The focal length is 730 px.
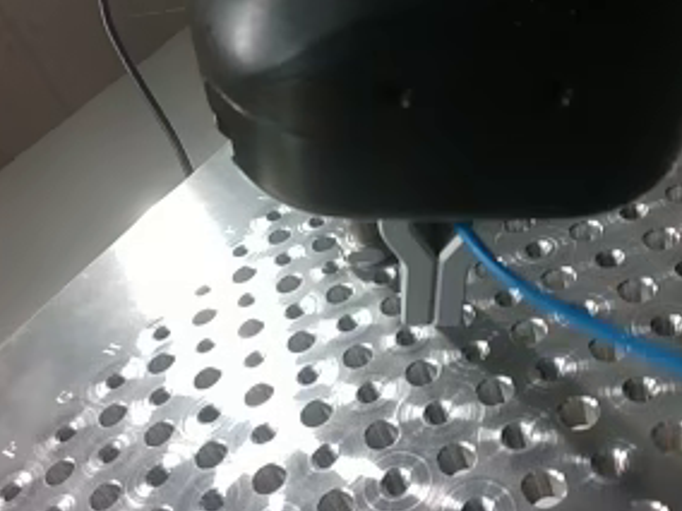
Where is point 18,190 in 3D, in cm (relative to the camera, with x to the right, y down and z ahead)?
(-95.9, -19.1, 223.8)

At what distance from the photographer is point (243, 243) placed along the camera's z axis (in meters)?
0.254

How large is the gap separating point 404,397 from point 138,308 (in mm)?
109

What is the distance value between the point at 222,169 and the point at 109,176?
75.23 inches

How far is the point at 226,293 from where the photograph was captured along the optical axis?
234 millimetres

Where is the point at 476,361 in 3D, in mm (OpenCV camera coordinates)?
(34, 26, 178)

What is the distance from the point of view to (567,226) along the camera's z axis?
203 millimetres

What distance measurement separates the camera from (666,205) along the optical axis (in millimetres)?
196

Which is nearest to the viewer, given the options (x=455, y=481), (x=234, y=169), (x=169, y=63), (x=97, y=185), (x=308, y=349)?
(x=455, y=481)

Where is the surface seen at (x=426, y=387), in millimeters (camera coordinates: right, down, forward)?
(21, 32, 175)

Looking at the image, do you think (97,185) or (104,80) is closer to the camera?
(97,185)

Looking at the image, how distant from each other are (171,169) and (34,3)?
36.27 inches

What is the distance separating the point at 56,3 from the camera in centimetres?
252.7

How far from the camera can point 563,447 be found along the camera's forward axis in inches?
5.90

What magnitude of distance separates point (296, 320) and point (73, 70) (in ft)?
8.644

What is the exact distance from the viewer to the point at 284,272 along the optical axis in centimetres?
23.3

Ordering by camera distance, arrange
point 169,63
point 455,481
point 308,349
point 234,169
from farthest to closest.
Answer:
point 169,63 → point 234,169 → point 308,349 → point 455,481

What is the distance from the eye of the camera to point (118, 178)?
207.6cm

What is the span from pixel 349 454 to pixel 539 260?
0.075 meters

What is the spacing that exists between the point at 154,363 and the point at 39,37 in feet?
8.445

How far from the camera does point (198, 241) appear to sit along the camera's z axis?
0.871 feet

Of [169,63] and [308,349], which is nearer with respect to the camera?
[308,349]

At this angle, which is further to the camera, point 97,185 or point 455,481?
point 97,185
